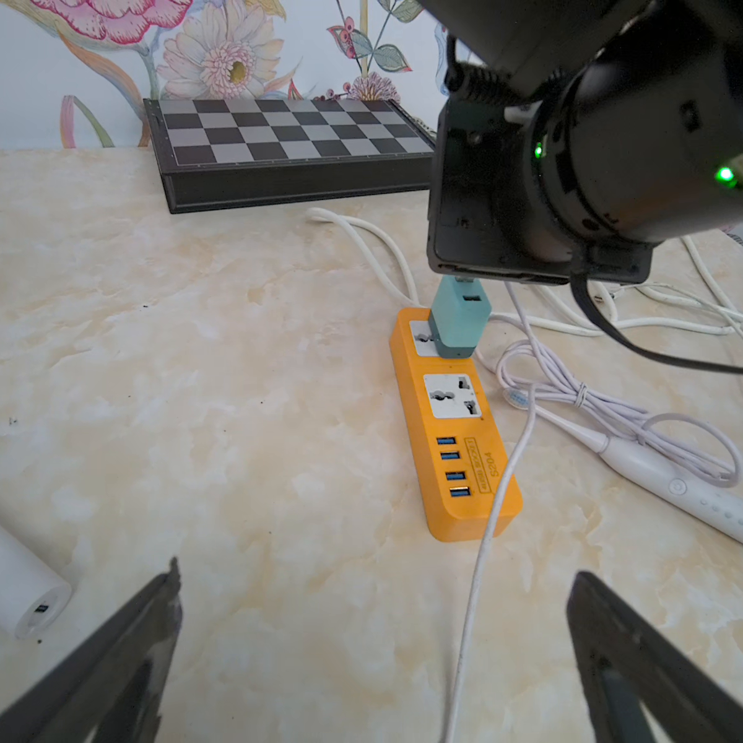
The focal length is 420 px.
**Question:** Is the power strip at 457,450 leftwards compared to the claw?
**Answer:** Nope

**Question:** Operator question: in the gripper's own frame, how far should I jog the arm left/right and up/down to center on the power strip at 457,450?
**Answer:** Right by 1.9 inches, down by 2.7 inches

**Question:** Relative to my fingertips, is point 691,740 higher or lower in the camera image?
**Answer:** Lower

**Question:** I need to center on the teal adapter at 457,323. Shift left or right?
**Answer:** Right

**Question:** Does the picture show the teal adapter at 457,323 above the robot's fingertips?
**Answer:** Yep

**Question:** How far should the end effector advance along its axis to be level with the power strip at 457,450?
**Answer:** 5.5 inches

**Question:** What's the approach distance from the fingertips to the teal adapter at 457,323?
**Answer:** 7.7 inches

